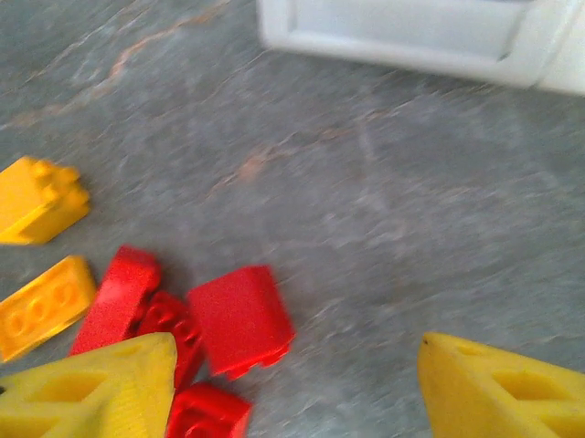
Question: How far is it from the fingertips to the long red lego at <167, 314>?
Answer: The long red lego at <167, 314> is 100 mm away.

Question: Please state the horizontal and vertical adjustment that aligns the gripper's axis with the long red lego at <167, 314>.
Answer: Aligning the claw with the long red lego at <167, 314> in the gripper's own frame takes 62 mm left and 45 mm down.

